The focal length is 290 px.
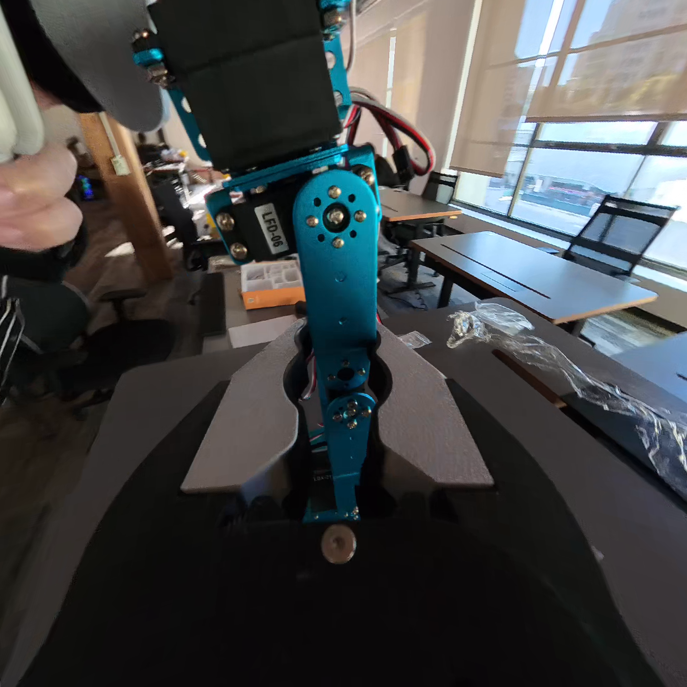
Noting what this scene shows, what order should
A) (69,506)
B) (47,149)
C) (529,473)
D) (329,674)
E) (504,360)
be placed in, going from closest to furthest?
(329,674) → (529,473) → (47,149) → (69,506) → (504,360)

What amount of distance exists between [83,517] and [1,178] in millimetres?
318

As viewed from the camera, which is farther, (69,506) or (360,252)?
(69,506)

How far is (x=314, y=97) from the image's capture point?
8.1cm

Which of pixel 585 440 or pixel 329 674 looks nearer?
pixel 329 674

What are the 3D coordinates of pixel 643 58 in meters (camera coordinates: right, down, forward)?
(2.508, -2.383, 2.407)

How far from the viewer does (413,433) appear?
7.5 centimetres

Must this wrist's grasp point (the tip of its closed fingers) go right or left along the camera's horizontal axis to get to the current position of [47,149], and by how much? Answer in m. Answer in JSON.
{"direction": "left", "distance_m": 0.120}

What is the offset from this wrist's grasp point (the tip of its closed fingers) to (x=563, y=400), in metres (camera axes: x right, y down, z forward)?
(0.310, 0.094, 0.250)

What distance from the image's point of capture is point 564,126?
3.080 meters

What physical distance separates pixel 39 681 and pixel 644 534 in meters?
0.419

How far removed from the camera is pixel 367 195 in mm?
83

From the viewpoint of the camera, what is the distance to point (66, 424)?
1.647 metres

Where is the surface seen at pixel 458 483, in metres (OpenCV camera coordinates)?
(0.025, 0.031, 0.064)

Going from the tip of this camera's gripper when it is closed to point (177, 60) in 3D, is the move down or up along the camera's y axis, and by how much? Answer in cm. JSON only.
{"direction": "up", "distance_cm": 5.9}

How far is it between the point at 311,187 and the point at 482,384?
1.384ft

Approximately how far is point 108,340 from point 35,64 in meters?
1.781

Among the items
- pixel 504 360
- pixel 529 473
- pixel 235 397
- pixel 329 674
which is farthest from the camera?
pixel 504 360

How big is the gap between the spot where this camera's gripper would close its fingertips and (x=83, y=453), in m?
2.005

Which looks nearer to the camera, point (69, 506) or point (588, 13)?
point (69, 506)

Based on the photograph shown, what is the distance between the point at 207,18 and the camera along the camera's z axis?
70 mm

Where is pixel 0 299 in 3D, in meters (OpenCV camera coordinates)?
(-1.360, -0.175, 1.143)

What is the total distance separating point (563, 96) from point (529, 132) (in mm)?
457

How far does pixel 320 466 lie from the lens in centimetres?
21.3

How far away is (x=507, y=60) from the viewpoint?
132.24 inches

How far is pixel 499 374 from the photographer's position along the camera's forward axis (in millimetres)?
447

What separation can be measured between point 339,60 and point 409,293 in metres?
2.955
